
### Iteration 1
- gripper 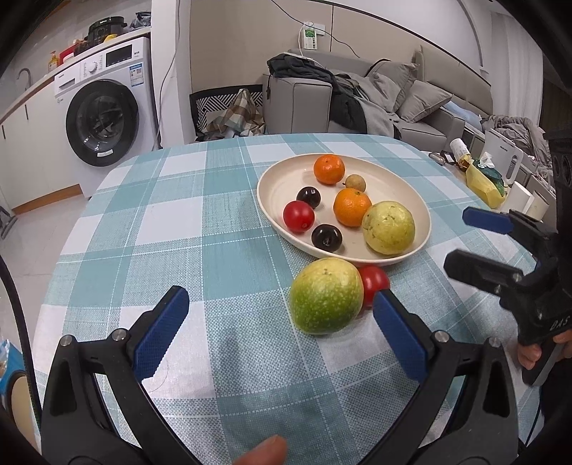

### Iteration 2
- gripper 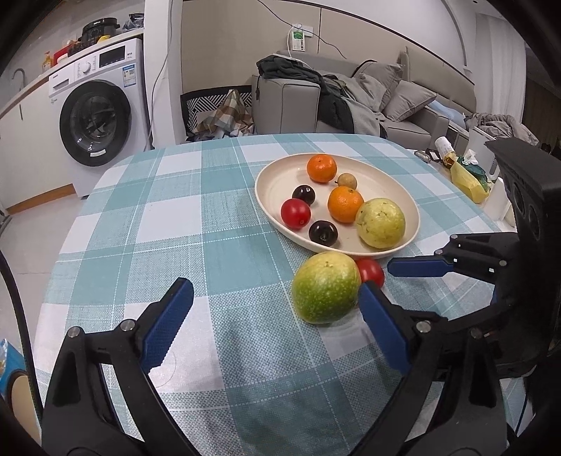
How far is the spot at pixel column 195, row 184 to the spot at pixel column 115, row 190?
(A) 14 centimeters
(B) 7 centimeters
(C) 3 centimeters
(A)
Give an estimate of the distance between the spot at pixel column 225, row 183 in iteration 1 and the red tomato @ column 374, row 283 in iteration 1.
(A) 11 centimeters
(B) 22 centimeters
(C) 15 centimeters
(B)
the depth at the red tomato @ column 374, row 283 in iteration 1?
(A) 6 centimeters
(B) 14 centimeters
(B)
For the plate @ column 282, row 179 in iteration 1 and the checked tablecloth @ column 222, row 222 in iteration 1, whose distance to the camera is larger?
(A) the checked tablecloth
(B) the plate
(B)
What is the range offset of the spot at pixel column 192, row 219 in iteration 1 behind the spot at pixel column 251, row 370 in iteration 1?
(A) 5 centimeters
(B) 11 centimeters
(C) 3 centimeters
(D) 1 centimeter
(B)
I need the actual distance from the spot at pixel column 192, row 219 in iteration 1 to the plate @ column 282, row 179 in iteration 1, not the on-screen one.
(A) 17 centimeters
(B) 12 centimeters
(B)
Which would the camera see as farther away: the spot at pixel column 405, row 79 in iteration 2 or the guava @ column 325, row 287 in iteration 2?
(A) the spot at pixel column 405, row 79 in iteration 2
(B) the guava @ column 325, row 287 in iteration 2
(A)
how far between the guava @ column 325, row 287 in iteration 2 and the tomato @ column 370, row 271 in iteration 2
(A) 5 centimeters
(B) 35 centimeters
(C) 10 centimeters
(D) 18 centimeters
(A)
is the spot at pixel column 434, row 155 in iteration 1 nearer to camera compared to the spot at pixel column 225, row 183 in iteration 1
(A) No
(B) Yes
(A)
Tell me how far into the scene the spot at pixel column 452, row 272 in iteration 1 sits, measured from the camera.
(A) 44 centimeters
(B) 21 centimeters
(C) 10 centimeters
(C)
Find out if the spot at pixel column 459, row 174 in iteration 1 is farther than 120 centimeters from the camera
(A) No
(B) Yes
(A)
